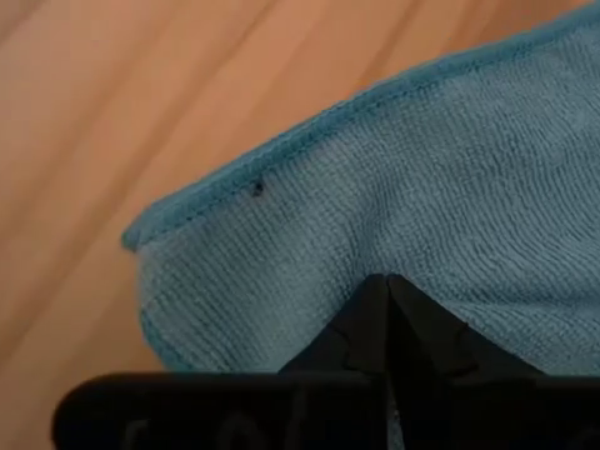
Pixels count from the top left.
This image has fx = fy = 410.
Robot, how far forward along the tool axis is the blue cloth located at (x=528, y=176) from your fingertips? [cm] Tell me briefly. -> 1.9 cm or so.
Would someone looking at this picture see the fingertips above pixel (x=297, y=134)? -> No.
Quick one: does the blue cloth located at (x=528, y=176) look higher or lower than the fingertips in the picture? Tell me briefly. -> In the picture, the blue cloth located at (x=528, y=176) appears higher than the fingertips.
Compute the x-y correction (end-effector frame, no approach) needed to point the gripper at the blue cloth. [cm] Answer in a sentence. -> It needs 4.0 cm right and 3.0 cm up.
